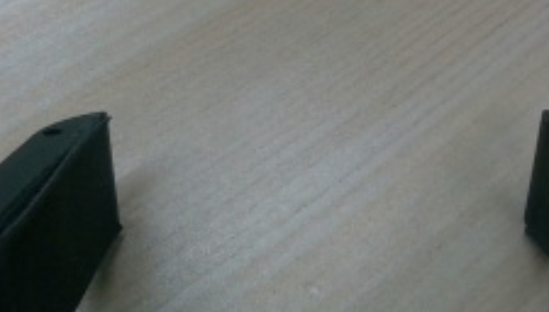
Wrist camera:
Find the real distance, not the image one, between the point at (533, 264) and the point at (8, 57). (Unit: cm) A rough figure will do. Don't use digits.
Twelve centimetres
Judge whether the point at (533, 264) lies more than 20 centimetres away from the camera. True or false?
False
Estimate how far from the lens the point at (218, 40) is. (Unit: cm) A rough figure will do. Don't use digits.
Twelve centimetres
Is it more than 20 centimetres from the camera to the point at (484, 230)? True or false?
False
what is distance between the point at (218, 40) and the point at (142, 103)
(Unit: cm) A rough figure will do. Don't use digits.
Two centimetres
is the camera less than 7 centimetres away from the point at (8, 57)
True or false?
False
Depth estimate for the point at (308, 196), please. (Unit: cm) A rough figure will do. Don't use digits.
Eleven centimetres
